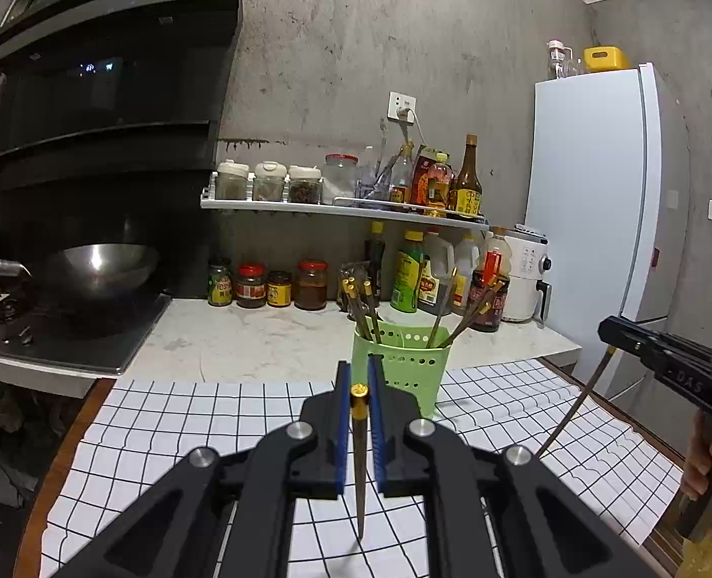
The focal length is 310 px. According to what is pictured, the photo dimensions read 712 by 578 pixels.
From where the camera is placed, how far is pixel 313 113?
76.6 centimetres

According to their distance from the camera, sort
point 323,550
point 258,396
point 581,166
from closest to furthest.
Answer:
point 323,550 < point 258,396 < point 581,166

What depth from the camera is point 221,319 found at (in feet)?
2.38

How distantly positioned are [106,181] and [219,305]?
50.2cm

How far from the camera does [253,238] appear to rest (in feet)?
2.71

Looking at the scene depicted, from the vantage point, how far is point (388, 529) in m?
0.25

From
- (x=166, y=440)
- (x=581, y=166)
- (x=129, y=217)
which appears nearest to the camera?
(x=166, y=440)

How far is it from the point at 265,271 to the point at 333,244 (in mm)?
209

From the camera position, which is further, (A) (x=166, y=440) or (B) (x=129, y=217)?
(B) (x=129, y=217)

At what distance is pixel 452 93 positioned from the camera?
33.23 inches

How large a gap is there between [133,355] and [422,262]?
30.57 inches

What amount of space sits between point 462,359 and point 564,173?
756 millimetres

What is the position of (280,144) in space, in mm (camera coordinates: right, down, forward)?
(-208, -396, 771)

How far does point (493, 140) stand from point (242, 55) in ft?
2.83

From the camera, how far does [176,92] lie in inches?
22.91

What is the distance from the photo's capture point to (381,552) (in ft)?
0.74

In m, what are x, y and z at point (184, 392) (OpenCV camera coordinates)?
(-0.276, 0.166, 0.425)

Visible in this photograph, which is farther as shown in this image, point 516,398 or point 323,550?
point 516,398

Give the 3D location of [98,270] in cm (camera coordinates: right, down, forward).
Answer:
(-70.1, -5.5, 63.1)

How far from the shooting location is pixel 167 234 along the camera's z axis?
2.411 ft

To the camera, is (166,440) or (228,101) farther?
(228,101)

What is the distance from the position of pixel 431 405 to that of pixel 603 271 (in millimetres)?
730

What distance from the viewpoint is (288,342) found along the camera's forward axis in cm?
66.1
